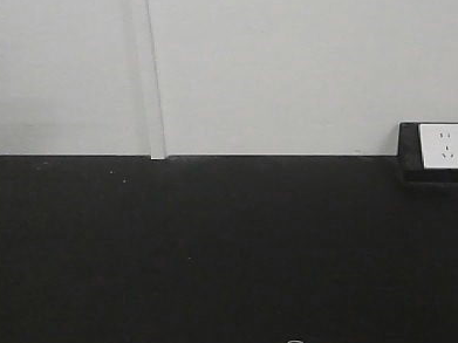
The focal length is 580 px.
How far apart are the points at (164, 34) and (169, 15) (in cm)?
3.3
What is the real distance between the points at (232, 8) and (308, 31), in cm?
13.0
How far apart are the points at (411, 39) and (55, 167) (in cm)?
66.1
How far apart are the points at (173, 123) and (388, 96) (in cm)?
38.3
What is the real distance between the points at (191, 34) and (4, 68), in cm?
33.3
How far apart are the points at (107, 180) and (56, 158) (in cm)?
14.8
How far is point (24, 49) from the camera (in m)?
0.984
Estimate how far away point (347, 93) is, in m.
1.003
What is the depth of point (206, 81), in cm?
99.5
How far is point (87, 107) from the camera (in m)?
1.023
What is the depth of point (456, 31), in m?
0.950
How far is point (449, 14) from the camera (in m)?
0.941
